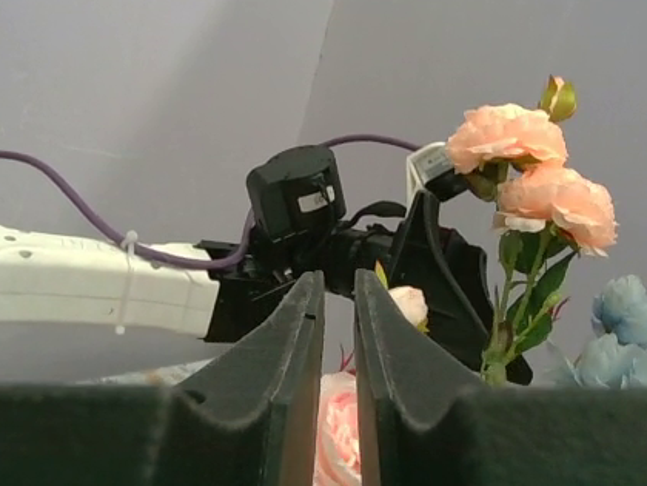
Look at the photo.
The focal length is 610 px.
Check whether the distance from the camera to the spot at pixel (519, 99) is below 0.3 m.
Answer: No.
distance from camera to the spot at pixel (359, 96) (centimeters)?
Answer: 88.8 cm.
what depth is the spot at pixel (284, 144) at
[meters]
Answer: 0.979 m.
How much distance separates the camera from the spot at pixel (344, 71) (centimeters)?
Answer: 90.9 cm.
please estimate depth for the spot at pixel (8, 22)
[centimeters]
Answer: 68.0 cm.
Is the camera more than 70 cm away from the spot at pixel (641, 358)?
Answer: No.
